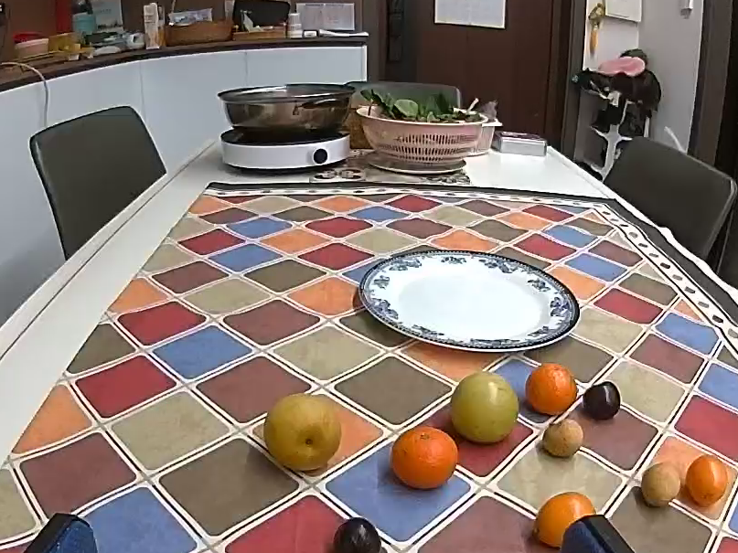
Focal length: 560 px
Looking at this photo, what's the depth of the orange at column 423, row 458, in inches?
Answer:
12.8
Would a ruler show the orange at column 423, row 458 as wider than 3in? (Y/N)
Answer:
N
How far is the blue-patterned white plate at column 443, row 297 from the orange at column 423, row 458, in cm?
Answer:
26.1
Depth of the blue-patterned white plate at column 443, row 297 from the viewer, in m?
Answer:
0.550
